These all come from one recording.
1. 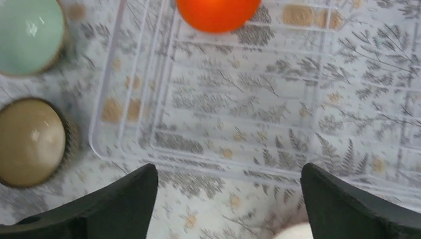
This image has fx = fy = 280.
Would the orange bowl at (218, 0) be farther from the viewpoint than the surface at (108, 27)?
No
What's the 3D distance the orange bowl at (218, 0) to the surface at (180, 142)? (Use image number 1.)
17.8 cm
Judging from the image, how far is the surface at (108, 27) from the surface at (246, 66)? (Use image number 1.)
20.9 cm
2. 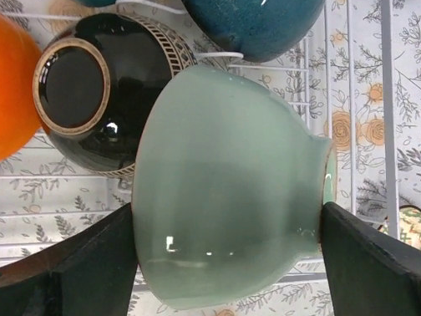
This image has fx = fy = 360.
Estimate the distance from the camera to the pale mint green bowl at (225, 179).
12.8 cm
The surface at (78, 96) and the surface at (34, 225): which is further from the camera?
The surface at (34, 225)
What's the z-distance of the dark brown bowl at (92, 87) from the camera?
20.0 cm
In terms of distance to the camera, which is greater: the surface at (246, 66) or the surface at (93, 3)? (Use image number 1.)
The surface at (93, 3)
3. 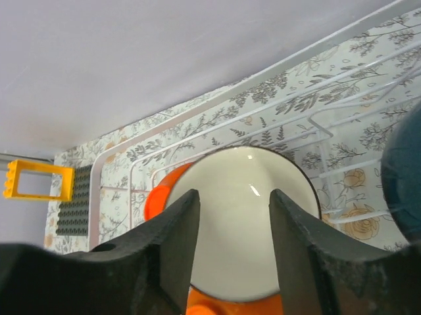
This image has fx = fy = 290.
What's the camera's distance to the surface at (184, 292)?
11.3 cm
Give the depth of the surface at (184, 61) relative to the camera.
32.5 cm
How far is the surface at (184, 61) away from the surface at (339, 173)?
20.6 cm
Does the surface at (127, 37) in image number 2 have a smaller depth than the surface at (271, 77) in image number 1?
Yes
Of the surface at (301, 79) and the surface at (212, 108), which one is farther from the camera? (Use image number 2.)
The surface at (301, 79)
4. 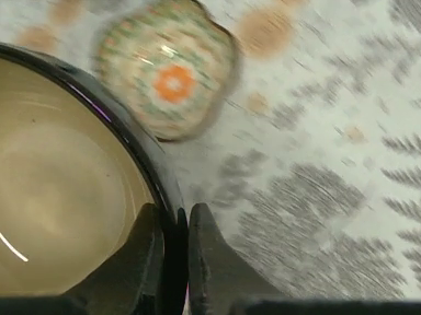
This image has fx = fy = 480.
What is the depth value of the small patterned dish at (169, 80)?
30.7 cm
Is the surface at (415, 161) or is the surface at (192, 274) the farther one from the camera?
The surface at (415, 161)
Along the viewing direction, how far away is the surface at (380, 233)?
29.1 cm
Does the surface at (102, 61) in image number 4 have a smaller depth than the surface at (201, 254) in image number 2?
No
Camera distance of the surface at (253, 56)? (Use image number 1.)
36.6 cm
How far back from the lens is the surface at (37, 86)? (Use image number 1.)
42.6 cm
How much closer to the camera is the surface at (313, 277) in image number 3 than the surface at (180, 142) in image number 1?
30.3 cm
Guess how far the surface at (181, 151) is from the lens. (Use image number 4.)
32.6 cm
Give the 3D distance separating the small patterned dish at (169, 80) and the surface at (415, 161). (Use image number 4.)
16.0 cm
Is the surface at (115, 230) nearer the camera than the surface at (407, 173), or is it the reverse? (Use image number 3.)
The surface at (407, 173)
